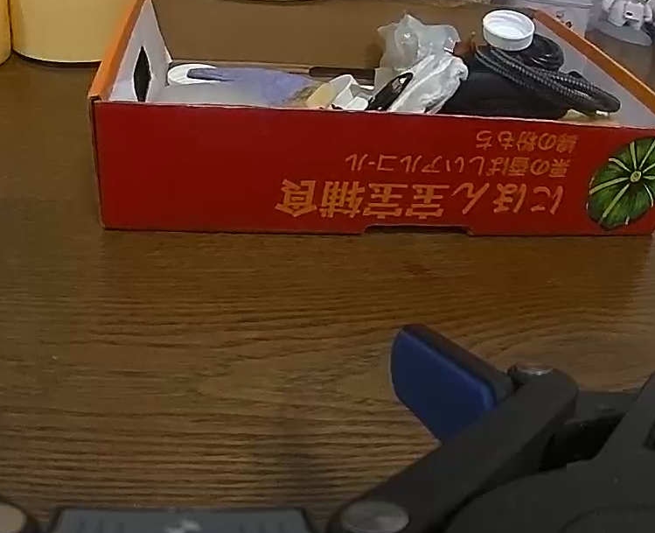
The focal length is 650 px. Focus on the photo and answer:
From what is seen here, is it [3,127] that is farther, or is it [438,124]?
[3,127]

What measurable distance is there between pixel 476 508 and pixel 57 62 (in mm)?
511

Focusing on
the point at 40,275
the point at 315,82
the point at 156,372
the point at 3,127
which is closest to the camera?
the point at 156,372

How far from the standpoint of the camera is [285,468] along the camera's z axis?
0.731 ft

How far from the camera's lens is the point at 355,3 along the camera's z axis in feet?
1.576

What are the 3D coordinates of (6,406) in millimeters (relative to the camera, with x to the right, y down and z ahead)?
(-117, 56, 220)

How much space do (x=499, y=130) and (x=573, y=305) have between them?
0.308ft

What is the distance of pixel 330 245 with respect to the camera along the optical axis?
330mm

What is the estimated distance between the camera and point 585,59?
44.1 cm

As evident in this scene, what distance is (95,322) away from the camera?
0.865 ft

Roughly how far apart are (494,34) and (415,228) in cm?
11.8

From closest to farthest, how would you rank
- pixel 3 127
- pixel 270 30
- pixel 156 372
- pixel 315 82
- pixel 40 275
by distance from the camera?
pixel 156 372 → pixel 40 275 → pixel 3 127 → pixel 315 82 → pixel 270 30

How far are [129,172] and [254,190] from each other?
60 mm

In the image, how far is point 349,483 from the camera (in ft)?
0.725

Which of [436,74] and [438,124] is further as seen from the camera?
[436,74]

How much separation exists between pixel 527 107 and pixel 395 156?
0.089 metres

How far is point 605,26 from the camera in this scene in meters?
0.769

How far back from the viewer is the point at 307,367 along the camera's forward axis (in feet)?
0.860

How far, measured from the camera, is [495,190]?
1.087 ft

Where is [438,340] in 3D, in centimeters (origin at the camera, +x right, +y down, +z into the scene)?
(2.4, 1.6, 13.8)

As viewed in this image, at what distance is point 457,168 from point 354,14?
0.227 meters

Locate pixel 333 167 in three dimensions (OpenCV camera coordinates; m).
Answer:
(0.003, -0.046, 0.307)

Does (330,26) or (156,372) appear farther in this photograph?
(330,26)
